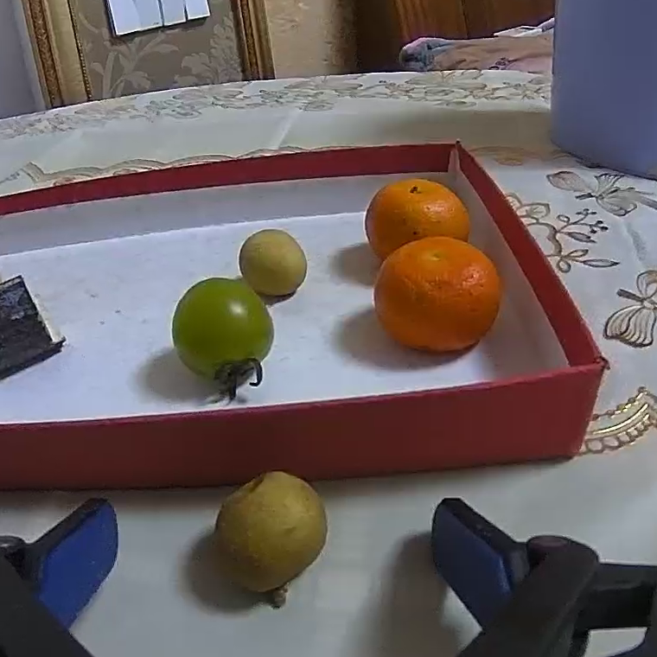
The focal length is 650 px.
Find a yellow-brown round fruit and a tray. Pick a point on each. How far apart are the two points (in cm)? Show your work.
Yellow-brown round fruit: at (271, 532), depth ≈ 14.4 cm
Tray: at (155, 449), depth ≈ 17.1 cm
Offset across the image ≈ 3.5 cm
Depth offset = 17.1 − 14.4 = 2.7 cm
Total distance = √(offset across the image² + depth offset²) = √(3.5² + 2.7²) = 4.4 cm
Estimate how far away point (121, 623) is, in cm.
15.0
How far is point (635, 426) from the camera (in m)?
0.180
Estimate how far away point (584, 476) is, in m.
0.168
